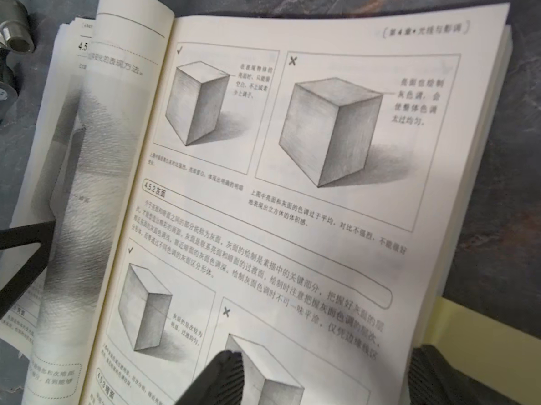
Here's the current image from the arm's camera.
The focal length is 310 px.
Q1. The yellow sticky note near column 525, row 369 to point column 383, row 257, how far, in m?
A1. 0.058 m

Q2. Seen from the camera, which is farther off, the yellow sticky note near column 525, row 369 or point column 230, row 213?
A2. Point column 230, row 213

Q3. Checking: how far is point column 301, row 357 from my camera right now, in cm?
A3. 13.0 cm

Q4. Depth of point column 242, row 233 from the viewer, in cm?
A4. 15.1 cm

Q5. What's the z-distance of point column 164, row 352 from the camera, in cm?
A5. 17.7 cm

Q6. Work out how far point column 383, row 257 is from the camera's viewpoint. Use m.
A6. 0.112 m

